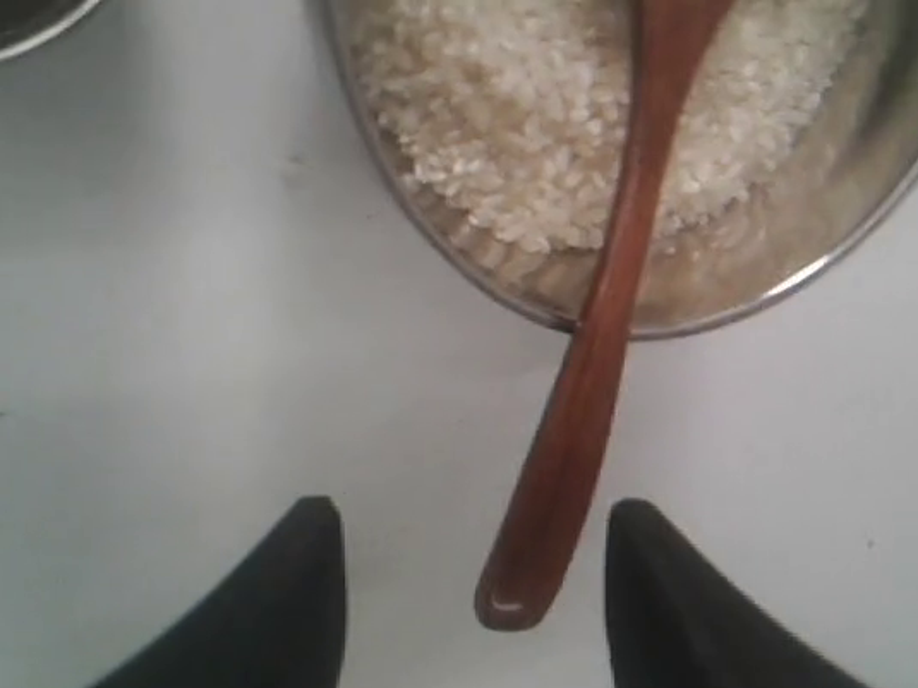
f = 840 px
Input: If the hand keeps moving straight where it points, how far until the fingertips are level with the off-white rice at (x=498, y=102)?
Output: 2.3 inches more.
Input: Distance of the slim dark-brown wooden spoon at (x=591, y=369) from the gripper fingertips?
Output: Estimated at 2.0 inches.
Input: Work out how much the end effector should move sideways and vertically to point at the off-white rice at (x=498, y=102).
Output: Slide 0.2 inches to the right and 2.5 inches up.
